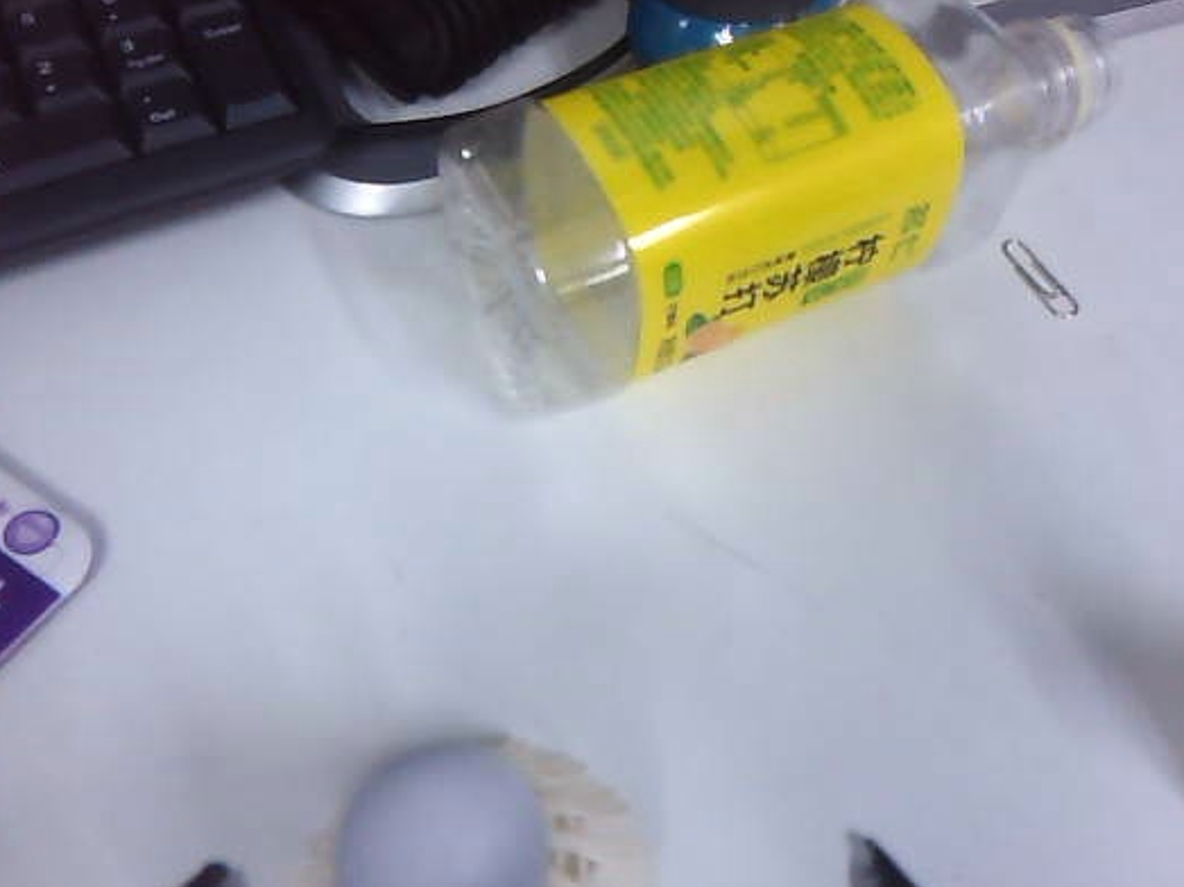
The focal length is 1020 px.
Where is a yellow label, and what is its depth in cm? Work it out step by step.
Position in the image: (777, 170)
Endpoints: (732, 47), (817, 302)
Apparent size = sqrt((817 - 732)^2 + (302 - 47)^2) = 269 px
True size ≈ 6.0 cm
Distance from the camera = focal length * true size / apparent size = 1020 * 6.0 / 269 = 22.8 cm
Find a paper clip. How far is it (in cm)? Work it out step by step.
Position in the image: (1040, 279)
Endpoints: (1003, 241), (1073, 315)
Apparent size = sqrt((1073 - 1003)^2 + (315 - 241)^2) = 102 px
True size ≈ 2.8 cm
Distance from the camera = focal length * true size / apparent size = 1020 * 2.8 / 102 = 28.0 cm
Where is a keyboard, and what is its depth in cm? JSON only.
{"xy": [105, 75], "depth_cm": 24.8}
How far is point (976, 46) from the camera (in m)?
0.238
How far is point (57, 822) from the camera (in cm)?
19.2
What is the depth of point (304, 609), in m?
0.216
